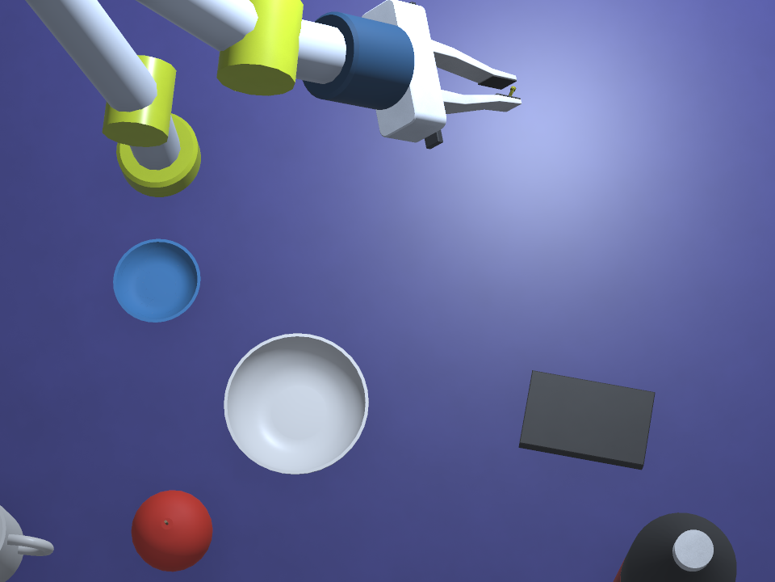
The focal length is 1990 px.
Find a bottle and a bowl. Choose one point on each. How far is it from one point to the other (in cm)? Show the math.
Bottle: at (679, 552), depth ≈ 154.1 cm
Bowl: at (296, 403), depth ≈ 190.2 cm
Gap across the image ≈ 32.7 cm
Depth gap = 190.2 - 154.1 = 36.1 cm
Total distance = sqrt(gap across the image^2 + depth gap^2) = sqrt(32.7^2 + 36.1^2) = 48.7 cm
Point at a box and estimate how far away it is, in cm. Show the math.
Pixel: (587, 419)
Edge pixels: (526, 409), (648, 431)
Apparent span = sqrt((648 - 526)^2 + (431 - 409)^2) = 124 px
Actual span ≈ 11.6 cm
Depth = focal length * actual span / apparent span = 1990 * 11.6 / 124 = 186.2 cm
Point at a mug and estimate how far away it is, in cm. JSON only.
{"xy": [17, 546], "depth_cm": 184.1}
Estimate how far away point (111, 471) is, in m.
1.891
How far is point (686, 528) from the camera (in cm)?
158.8
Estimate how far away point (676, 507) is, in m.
1.866
